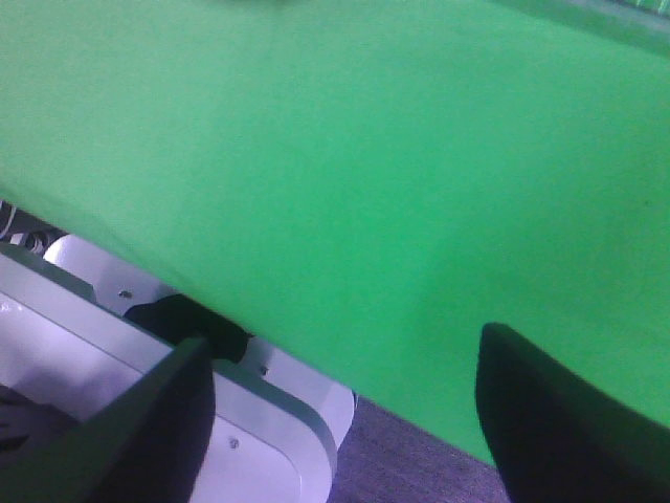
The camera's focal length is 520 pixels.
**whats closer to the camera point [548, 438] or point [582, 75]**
point [548, 438]

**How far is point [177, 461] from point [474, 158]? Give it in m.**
roughly 0.231m

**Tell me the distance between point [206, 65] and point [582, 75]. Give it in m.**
roughly 0.207m

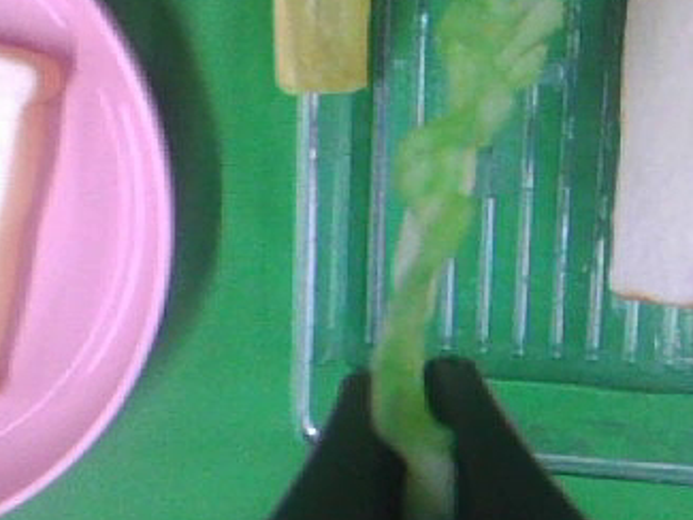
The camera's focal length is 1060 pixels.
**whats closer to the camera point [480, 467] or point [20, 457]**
point [480, 467]

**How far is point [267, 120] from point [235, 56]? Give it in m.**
roughly 0.021m

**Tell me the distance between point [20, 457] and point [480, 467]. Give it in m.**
roughly 0.259m

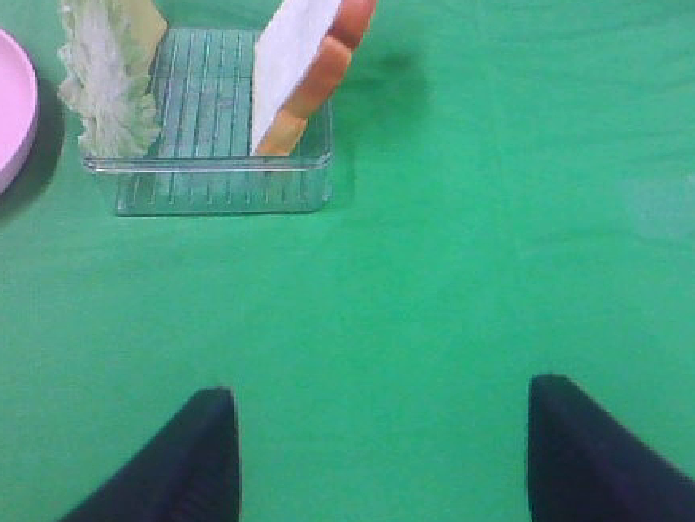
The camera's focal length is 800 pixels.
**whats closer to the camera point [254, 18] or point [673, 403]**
point [673, 403]

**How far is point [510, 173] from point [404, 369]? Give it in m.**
roughly 0.157m

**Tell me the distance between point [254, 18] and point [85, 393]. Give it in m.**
roughly 0.301m

